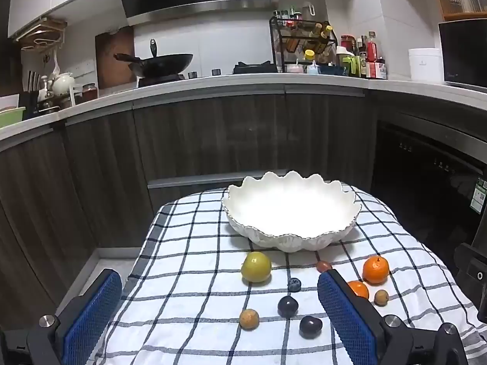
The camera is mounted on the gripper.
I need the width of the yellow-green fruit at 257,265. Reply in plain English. Around 0.04 meters, I'd say.
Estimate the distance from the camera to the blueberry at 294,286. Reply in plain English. That's 0.33 meters.
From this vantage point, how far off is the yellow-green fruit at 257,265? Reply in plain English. Around 0.34 meters.
